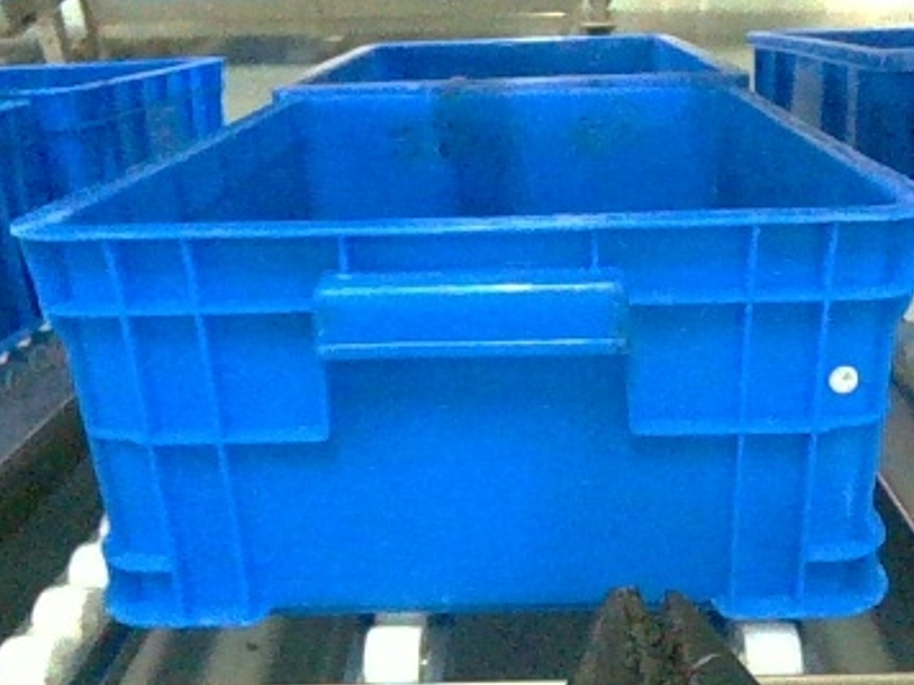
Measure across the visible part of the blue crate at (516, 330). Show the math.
Real span ≈ 29.0 cm
Edge pixels: (59, 337), (896, 326)
Span in pixels = √((896 - 59)² + (337 - 326)²) = 837 px
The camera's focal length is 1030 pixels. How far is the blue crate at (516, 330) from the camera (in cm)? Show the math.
Distance from the camera = focal length × real span / span in pixels = 1030 × 29.0 / 837 = 35.7 cm
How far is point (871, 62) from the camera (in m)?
0.78
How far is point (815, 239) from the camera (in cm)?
33.6
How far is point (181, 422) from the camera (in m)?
0.37
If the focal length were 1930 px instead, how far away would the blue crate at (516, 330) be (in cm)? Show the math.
Distance from the camera = focal length × real span / span in pixels = 1930 × 29.0 / 837 = 66.9 cm
